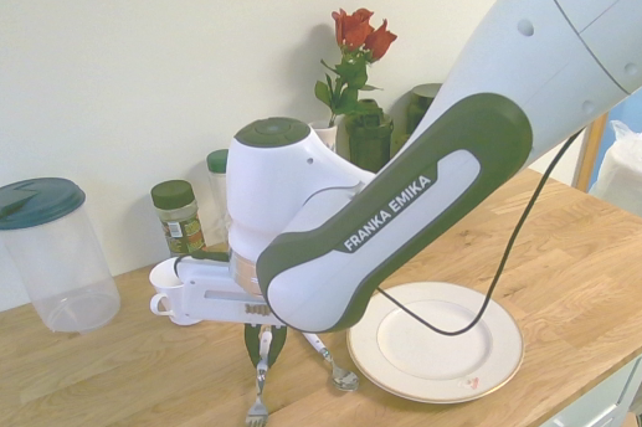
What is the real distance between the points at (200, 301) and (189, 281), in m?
0.03
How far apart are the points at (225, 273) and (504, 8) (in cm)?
38.3
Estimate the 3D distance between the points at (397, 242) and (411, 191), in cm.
4.1
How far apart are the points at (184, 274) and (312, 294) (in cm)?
23.9
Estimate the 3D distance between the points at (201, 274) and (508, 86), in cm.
38.2
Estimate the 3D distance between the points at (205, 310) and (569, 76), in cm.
45.4
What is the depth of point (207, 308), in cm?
57.9
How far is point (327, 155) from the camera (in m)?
0.45
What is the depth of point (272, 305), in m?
0.41
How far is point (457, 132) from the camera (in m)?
0.30
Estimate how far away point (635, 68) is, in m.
0.29
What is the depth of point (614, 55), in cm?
28.6
